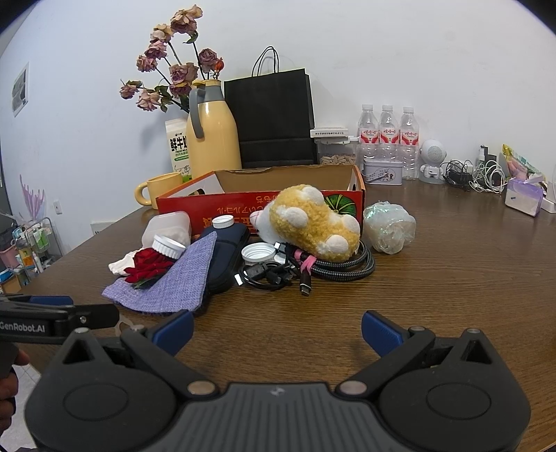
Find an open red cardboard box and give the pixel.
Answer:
(261, 202)

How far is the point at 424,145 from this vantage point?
62.3 centimetres

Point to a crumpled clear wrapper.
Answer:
[391, 228]

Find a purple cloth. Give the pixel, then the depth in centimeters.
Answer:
(170, 278), 25.3 centimeters

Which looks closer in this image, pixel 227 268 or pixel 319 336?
pixel 319 336

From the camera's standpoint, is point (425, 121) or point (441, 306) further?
point (425, 121)

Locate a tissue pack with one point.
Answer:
(523, 196)

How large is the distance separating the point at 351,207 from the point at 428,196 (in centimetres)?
33.5

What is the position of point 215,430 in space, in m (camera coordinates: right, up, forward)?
(-0.012, -0.035, 0.041)

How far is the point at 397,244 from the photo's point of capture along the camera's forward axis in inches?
11.42

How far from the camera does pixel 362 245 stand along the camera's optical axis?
0.297 meters

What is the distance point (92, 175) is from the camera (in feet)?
3.334

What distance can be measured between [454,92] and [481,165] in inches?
9.59

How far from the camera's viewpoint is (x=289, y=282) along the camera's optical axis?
0.887 feet

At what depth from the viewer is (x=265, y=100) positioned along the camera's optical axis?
2.060 feet

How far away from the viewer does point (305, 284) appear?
252 mm

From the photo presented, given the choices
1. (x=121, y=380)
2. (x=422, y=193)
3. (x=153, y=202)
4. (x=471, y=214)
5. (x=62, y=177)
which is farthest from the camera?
(x=62, y=177)

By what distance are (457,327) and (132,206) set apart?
4.002 ft

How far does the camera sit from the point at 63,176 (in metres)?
1.077

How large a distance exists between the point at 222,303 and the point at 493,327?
10.44 inches

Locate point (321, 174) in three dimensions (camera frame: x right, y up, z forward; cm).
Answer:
(9.1, 16.2, 52.4)
